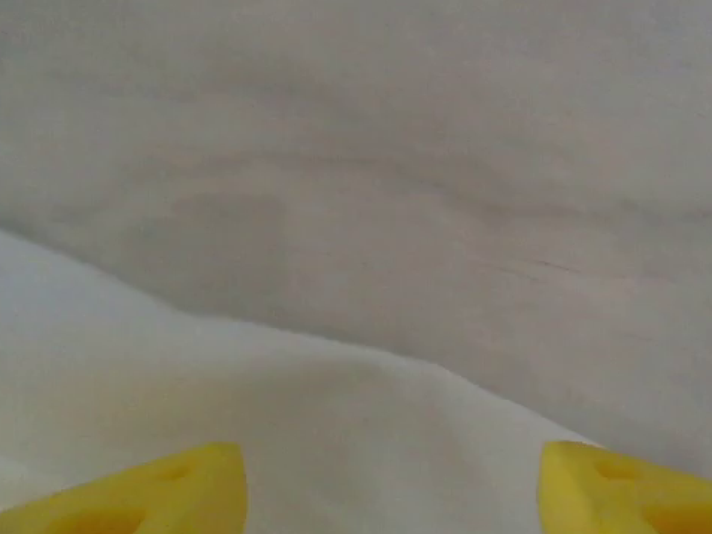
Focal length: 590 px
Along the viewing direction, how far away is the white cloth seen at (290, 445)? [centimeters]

12.2 cm.

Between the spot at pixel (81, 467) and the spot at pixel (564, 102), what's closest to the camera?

The spot at pixel (81, 467) is closest.

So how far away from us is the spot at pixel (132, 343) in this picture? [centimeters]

It's 11.5 cm away.

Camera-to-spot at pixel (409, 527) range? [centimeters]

12.8 cm.

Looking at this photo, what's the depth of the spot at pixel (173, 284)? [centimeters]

The depth is 11.6 cm.

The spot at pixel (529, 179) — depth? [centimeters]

Roughly 13.3 cm from the viewpoint.

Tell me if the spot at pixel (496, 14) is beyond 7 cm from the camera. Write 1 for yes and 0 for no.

1

